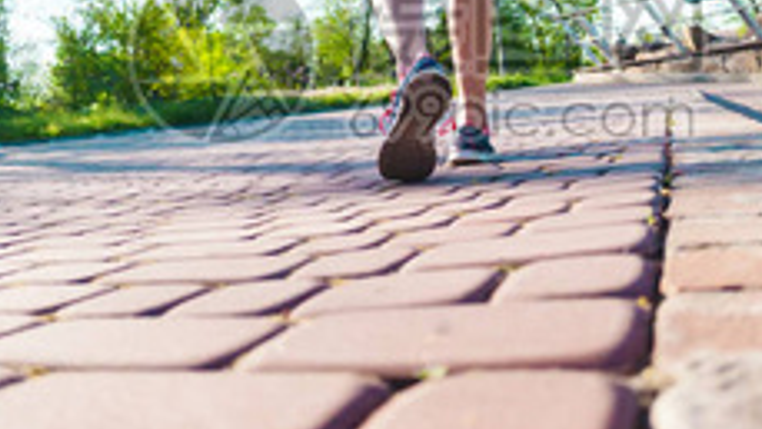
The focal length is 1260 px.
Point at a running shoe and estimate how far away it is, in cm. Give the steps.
Position in the image: (414, 121)
Endpoints: (397, 181), (430, 58)
Apparent size = sqrt((430 - 397)^2 + (181 - 58)^2) = 127 px
True size: about 18.0 cm
Depth = focal length * true size / apparent size = 1260 * 18.0 / 127 = 178.6 cm
